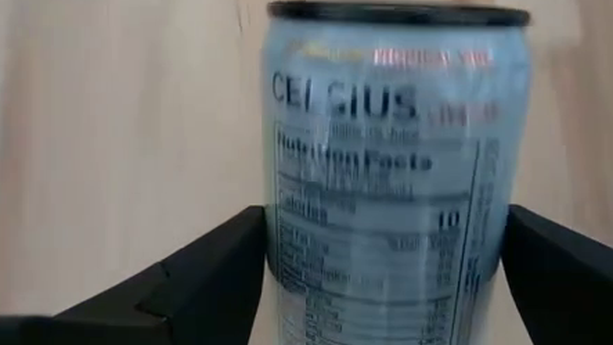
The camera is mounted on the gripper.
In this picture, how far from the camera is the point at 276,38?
Close to 84 mm.

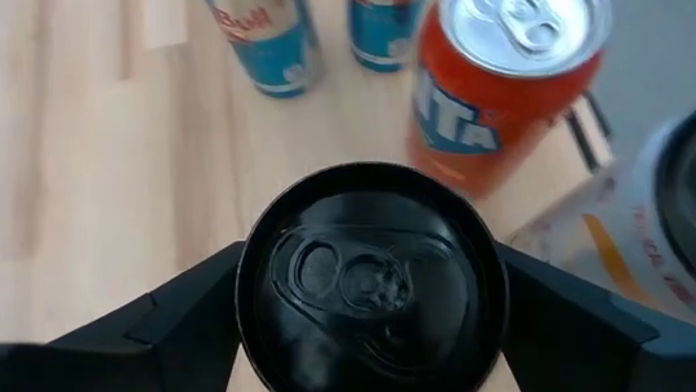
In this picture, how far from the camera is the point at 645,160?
Close to 95 mm.

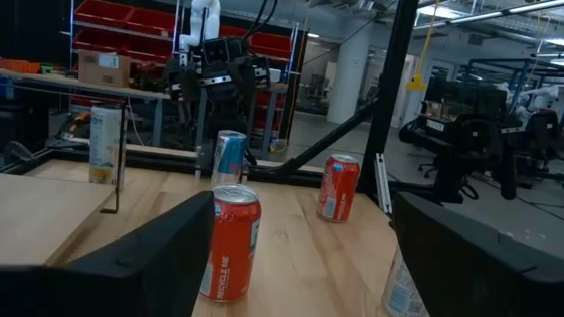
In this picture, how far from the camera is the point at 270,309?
Close to 372 mm.

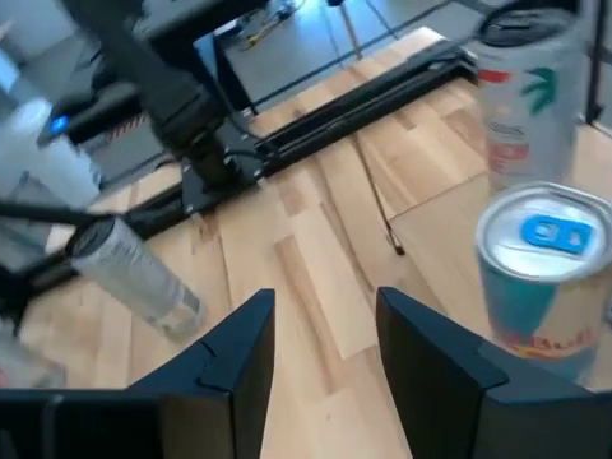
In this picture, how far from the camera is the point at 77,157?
Close to 2521 mm.

